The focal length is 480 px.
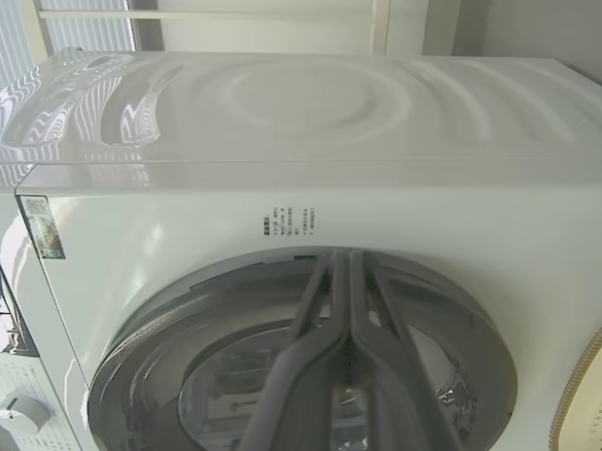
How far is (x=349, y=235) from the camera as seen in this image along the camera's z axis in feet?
1.486

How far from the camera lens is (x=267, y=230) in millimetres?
447

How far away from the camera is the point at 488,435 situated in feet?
1.936

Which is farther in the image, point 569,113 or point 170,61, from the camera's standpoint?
point 170,61

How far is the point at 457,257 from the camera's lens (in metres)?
0.474

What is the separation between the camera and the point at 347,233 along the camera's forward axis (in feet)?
1.481

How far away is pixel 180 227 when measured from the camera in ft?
1.452

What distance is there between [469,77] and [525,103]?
0.127 metres

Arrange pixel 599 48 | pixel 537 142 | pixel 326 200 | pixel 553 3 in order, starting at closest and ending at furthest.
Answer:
1. pixel 326 200
2. pixel 537 142
3. pixel 599 48
4. pixel 553 3

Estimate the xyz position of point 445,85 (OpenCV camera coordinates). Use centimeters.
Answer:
(20.7, -20.4, 68.0)

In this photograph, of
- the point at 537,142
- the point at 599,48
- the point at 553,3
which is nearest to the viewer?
the point at 537,142

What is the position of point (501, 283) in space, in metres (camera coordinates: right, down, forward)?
(0.212, 0.061, 0.498)

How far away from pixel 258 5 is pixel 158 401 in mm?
1142

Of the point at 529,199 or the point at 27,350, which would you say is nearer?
the point at 529,199

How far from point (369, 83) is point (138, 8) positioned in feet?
3.147

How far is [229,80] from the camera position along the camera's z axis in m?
0.668

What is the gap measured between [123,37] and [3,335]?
3.450ft

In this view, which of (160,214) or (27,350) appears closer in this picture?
(160,214)

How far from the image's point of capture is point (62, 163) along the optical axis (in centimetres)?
47.7

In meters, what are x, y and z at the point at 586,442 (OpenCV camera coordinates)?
(0.383, 0.293, 0.614)

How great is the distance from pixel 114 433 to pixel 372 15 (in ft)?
4.013

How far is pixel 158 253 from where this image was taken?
0.458m

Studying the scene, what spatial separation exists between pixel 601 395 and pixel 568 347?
0.294 ft
